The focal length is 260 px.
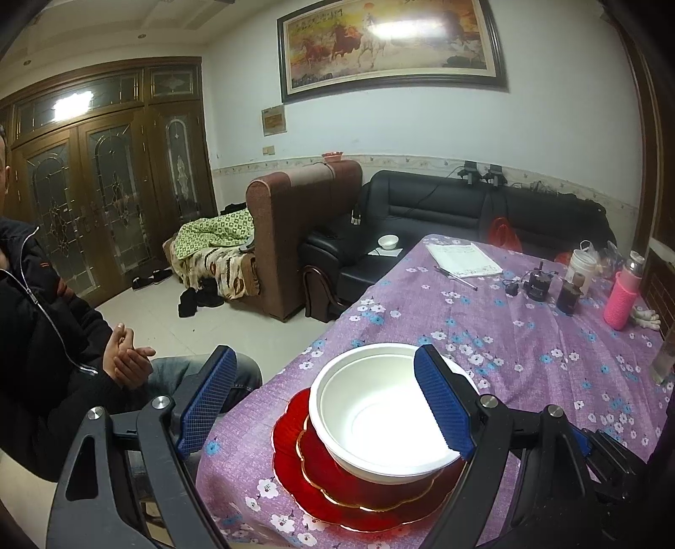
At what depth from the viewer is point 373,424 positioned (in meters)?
0.214

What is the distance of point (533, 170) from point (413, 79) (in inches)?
41.19

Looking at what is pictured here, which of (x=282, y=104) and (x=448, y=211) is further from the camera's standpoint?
(x=282, y=104)

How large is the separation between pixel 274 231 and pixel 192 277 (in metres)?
1.113

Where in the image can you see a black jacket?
(38, 330)

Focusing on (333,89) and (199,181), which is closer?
(333,89)

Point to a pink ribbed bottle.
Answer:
(620, 300)

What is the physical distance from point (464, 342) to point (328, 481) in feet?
1.031

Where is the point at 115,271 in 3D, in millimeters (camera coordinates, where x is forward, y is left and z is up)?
(2149, 2275, 55)

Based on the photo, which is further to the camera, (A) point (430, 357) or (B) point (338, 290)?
(B) point (338, 290)

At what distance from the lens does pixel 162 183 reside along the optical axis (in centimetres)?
242.0

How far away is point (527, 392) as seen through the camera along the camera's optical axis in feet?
0.871

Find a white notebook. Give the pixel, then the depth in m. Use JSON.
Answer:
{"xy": [464, 260], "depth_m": 0.643}

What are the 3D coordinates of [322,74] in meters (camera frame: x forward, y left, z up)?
(1.694, 0.017, 1.694)

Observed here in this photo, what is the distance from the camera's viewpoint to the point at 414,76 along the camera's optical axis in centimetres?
135.2

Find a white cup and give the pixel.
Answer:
[582, 264]

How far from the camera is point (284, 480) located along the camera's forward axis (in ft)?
0.584

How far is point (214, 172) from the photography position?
297.9 centimetres

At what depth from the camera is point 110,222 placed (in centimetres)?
199.1

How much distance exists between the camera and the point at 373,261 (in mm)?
1459

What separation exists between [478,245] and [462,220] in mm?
807
